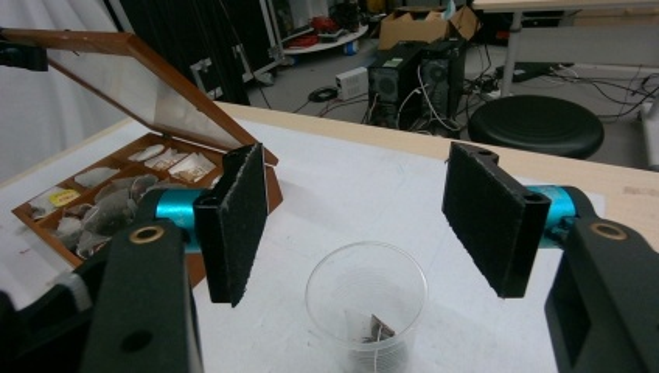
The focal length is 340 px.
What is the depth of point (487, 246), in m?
0.088
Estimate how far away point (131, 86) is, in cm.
33.6
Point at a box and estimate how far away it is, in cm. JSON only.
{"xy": [415, 24], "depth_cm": 235.0}
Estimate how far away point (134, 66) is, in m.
0.271
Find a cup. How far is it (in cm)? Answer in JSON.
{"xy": [367, 286], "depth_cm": 22.1}
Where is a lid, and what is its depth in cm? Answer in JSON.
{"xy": [106, 59], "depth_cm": 29.1}
